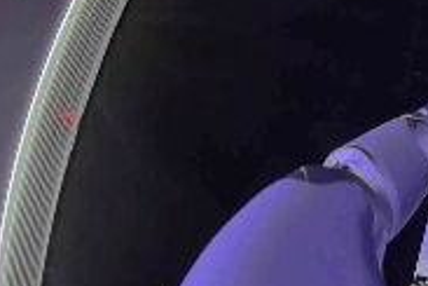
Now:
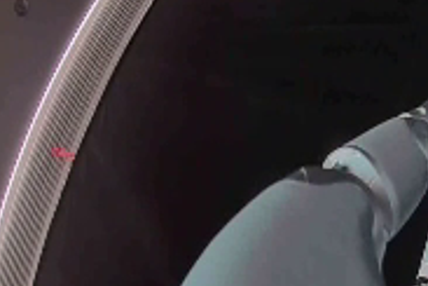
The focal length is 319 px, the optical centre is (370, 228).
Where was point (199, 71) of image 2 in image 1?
[203, 17]
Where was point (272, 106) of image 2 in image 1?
[279, 44]
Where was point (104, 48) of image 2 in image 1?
[103, 6]
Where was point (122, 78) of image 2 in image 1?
[124, 34]
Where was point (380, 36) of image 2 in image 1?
out of view
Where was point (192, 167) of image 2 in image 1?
[201, 112]
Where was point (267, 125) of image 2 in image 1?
[275, 63]
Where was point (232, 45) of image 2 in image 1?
out of view
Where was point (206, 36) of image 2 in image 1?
out of view
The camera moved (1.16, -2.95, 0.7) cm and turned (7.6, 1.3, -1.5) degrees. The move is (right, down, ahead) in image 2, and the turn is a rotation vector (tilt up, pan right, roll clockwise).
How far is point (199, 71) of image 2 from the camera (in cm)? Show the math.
Same point in image 1: (203, 17)
Lens distortion: too large to triangulate
Depth by eye ~ 93.1 cm
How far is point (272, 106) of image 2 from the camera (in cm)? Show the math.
Same point in image 1: (279, 44)
Lens distortion: too large to triangulate
Depth by eye ~ 82.1 cm
